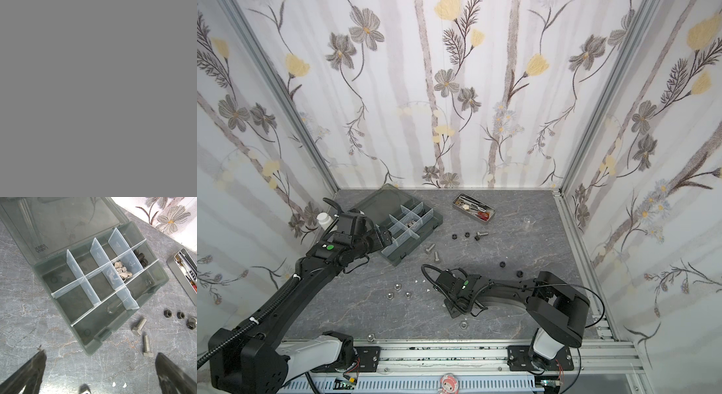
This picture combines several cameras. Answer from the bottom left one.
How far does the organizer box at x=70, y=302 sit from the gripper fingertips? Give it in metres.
0.186 metres.
